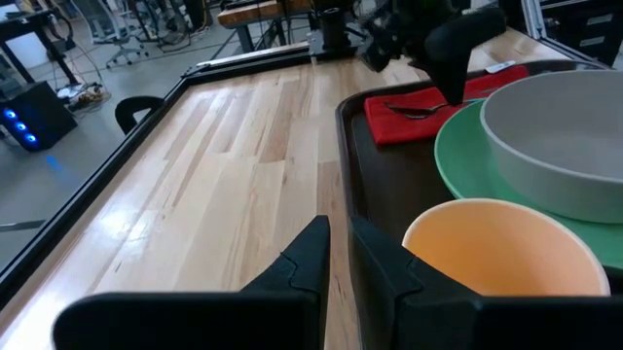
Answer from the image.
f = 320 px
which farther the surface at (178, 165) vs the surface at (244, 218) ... The surface at (178, 165).
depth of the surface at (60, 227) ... 39.2 centimetres.
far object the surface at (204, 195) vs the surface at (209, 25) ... The surface at (209, 25).
